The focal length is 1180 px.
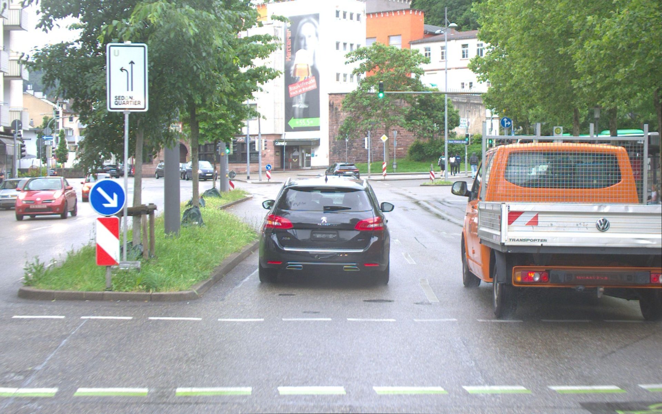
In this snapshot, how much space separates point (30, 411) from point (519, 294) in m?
5.59

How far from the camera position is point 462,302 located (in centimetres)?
1448

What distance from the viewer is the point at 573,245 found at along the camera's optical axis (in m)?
11.1

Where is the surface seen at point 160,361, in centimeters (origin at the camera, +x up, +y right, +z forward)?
(-129, -138, 967)

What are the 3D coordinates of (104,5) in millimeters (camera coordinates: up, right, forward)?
(2697, -3077, 16252)

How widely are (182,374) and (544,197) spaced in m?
5.69

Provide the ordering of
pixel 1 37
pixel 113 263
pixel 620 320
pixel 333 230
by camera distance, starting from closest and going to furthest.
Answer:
pixel 620 320, pixel 113 263, pixel 333 230, pixel 1 37

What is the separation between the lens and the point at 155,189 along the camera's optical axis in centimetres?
1385

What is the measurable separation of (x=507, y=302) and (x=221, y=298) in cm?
365

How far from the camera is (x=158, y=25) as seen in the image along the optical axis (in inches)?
575

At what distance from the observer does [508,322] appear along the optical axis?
12328 mm

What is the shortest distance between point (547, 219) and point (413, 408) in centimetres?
366

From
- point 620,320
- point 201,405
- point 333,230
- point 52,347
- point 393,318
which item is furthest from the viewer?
point 333,230

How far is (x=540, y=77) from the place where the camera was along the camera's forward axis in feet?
149

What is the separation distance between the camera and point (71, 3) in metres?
15.8

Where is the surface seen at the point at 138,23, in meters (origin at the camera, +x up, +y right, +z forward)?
(2.21, -2.35, 14.62)

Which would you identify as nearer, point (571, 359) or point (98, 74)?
point (571, 359)

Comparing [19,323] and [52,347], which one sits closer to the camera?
[52,347]

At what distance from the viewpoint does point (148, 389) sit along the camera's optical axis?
8.51 m

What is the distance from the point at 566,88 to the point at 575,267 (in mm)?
31211

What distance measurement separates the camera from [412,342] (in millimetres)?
11004

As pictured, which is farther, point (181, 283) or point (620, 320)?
point (181, 283)

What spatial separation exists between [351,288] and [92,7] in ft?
18.0
